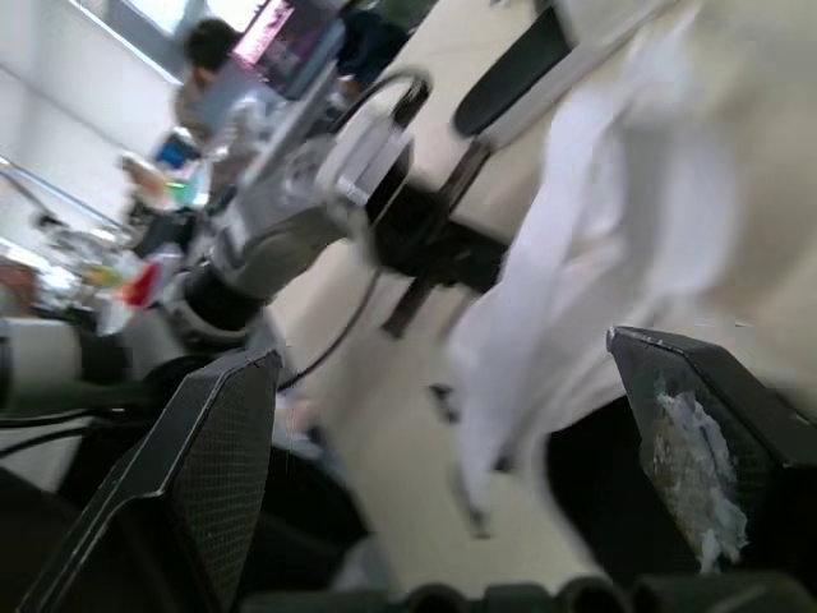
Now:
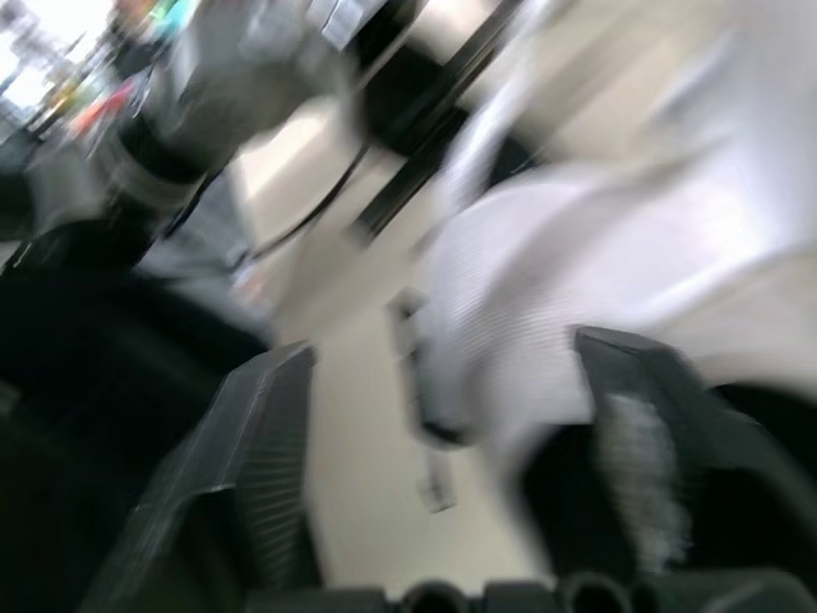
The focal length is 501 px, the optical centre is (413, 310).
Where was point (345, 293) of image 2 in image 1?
[386, 388]
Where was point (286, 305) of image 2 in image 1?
[338, 412]
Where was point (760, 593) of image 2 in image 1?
on the gripper
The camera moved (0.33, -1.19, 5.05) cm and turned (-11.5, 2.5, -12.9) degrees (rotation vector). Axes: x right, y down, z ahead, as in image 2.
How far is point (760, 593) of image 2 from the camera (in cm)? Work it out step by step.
Same point in image 1: it moves with the camera, so can't triangulate
Depth ≈ 5.2 cm
